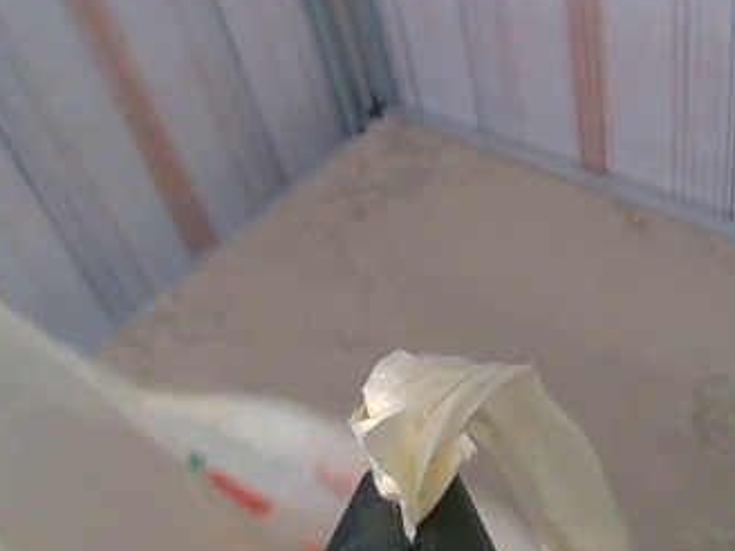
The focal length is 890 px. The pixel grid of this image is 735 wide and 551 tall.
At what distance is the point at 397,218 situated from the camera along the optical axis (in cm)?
83.7

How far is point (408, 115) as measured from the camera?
0.972 metres

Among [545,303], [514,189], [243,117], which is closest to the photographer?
[545,303]

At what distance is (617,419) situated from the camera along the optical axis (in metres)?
0.622

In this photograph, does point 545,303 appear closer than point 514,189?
Yes

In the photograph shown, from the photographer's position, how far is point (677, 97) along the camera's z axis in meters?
0.719

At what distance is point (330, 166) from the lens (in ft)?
3.023

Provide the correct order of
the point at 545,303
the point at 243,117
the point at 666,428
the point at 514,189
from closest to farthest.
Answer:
the point at 666,428, the point at 545,303, the point at 514,189, the point at 243,117

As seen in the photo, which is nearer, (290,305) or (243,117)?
(290,305)

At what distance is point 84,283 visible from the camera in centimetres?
86.3

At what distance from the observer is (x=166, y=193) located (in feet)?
2.924

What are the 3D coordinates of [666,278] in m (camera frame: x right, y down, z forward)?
(0.241, 0.002, 0.703)

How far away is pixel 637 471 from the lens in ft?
1.936

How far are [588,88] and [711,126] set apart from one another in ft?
0.391

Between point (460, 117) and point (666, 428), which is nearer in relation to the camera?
point (666, 428)

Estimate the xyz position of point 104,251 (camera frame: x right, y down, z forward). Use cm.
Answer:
(-25.4, -2.4, 86.4)

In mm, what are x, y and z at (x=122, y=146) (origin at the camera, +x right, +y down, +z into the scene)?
(-231, -122, 834)

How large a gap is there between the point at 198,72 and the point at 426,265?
30.1cm

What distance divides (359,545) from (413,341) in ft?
2.100

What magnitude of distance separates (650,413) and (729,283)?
14.1 cm

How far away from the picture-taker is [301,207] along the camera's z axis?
88.4cm

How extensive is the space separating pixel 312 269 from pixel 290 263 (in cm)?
2.6

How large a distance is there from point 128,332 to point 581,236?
1.357 ft
